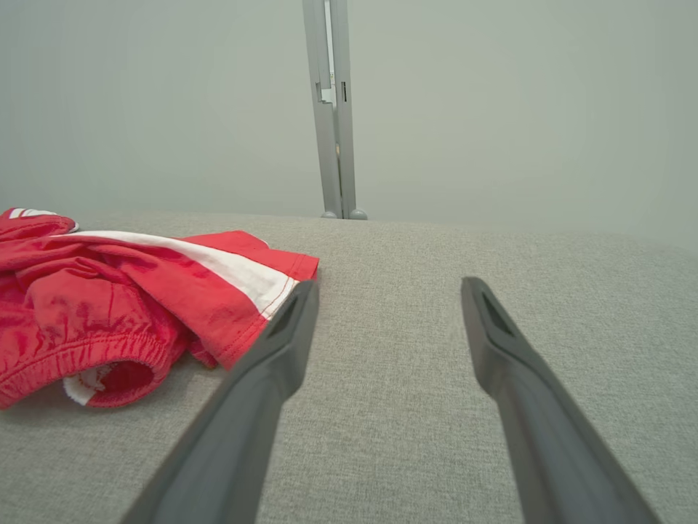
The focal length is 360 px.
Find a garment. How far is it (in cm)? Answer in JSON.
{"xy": [83, 306], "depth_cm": 20.4}
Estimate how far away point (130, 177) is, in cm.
83.8
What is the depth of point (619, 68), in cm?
59.6
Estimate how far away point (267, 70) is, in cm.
67.5
